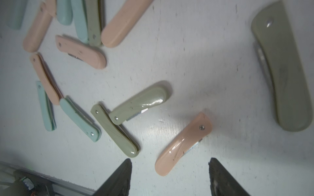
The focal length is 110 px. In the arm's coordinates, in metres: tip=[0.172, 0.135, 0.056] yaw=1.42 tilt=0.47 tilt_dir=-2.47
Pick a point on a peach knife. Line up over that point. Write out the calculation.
Peach knife: pixel (183, 144)
Going straight down, the gripper lands at: (176, 142)
Offset right in the picture ≈ 0.009 m
Offset up in the picture ≈ 0.000 m
Picture right, in the arm's axes = (cos(yaw), sin(yaw)) = (cos(1.42), sin(1.42)) = (0.150, 0.989)
Picture up, in the arm's axes = (-sin(yaw), cos(yaw)) = (-0.989, 0.150)
Move = offset right × picture right + offset up × picture up = 0.009 × (0.150, 0.989) + 0.000 × (-0.989, 0.150) = (0.001, 0.009) m
Target = tip + move = (0.172, 0.135) + (0.001, 0.009) = (0.173, 0.144) m
Length of the move = √(0.001² + 0.009²) = 0.009 m
Lined up to begin with (within 0.02 m)? 0.009 < 0.02, so yes
